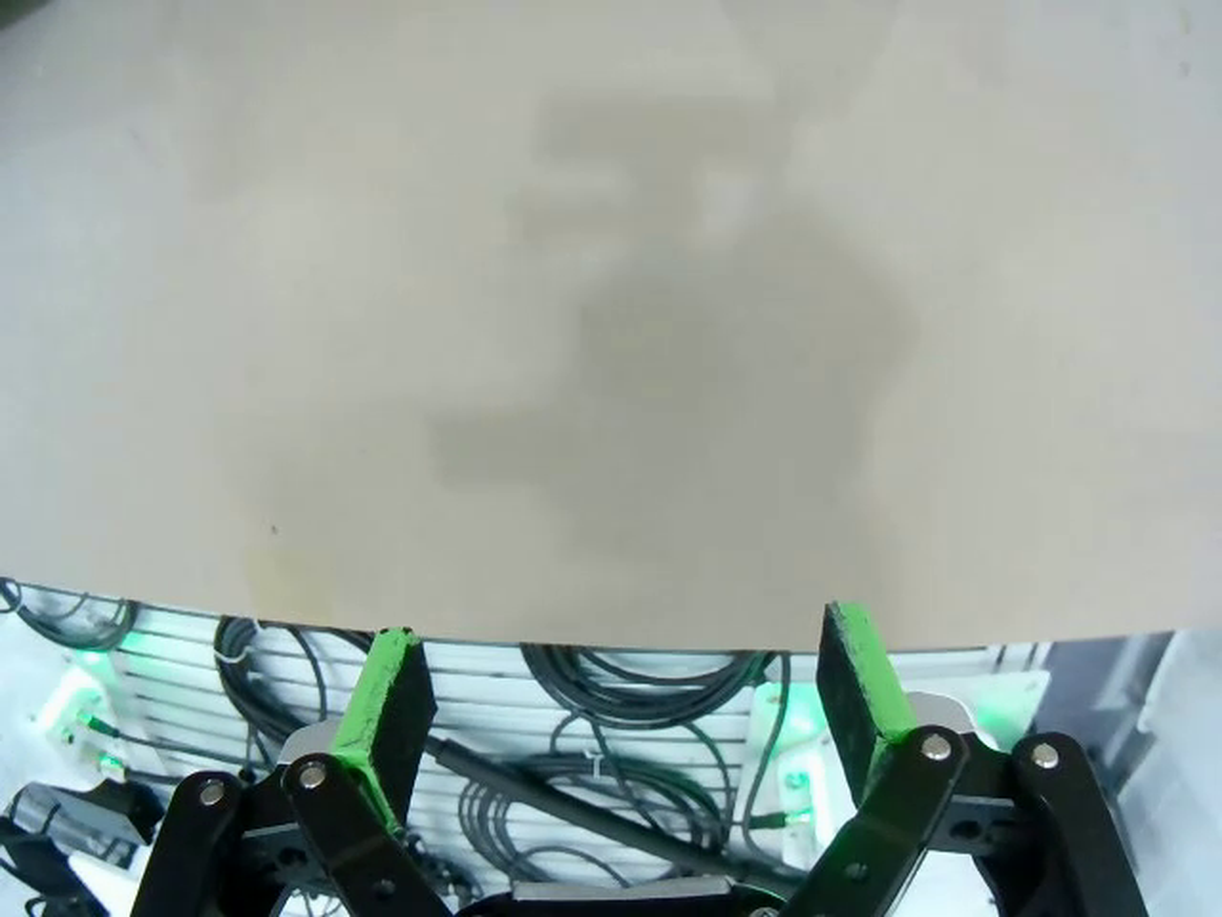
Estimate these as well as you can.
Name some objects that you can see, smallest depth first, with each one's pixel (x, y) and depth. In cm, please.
coiled black cable: [581, 681], 48.1 cm
coiled black cable: [52, 627], 50.4 cm
coiled black cable: [260, 707], 51.4 cm
coiled black cable: [482, 810], 56.2 cm

